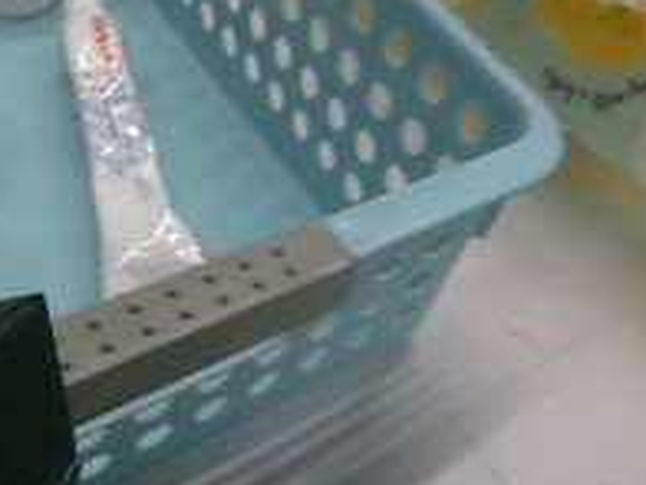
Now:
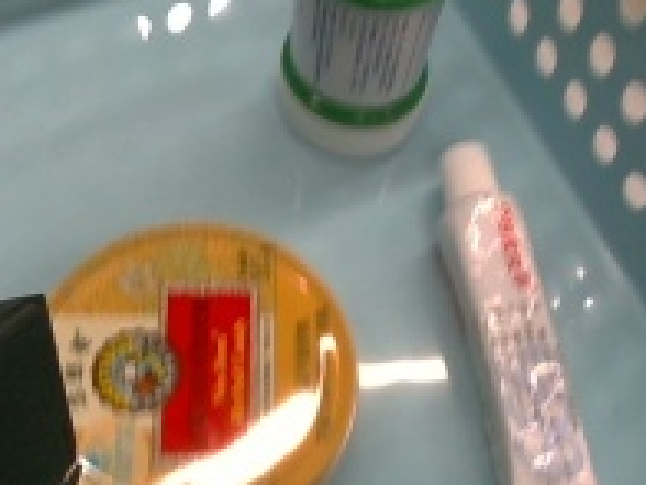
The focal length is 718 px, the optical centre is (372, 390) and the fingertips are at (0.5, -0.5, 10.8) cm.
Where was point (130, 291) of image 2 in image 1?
out of view
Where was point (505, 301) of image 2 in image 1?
[95, 70]
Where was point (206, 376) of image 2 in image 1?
out of view
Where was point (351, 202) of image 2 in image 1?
out of view
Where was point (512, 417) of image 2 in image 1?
[92, 132]
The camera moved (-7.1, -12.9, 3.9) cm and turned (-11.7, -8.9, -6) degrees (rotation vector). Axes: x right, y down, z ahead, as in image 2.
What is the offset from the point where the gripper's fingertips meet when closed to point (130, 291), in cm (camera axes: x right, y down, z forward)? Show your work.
In image 1: out of view, so can't triangulate
Estimated depth ≈ 15.3 cm
Right of the camera = (x - centre x) · depth / focal length = (130 - 372) · 15.3 / 718 = -5.2 cm
Down from the camera = (y - centre y) · depth / focal length = (291 - 390) · 15.3 / 718 = -2.1 cm
From the fingertips = (right, down, depth) - fingertips = (-5.2, -2.1, 15.3) - (0.5, -0.5, 10.8) = (-5.7, -1.6, 4.5) cm
Is that point where the fingertips would close? no
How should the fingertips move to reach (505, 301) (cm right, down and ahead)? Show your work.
In image 1: (95, 70)
Lens distortion: small
Without the rotation = (95, 70) rotated by (11.7, 8.9, 6) degrees = (236, -131)
Disparity in y = -131 - 301 = -432 px
Pixels from centre = -131 - 390 = -521 px
Depth = (focal length · move down - pixels from centre · move ahead) / disparity = (718 · (-12.9) - (-521) · 3.9) / (-432) = (-9262.2 - (-2031.9)) / (-432) = -7230.3 / (-432) = 16.7 cm
Right of the camera = (x - centre x) · depth / focal length = (505 - 372) · 16.7 / 718 = 3.1 cm
Down from the camera = (y - centre y) · depth / focal length = (301 - 390) · 16.7 / 718 = -2.1 cm
From the fingertips = (right, down, depth) - fingertips = (3.1, -2.1, 16.7) - (0.5, -0.5, 10.8) = (2.6, -1.6, 5.9) cm
Is that point where the fingertips would close? no
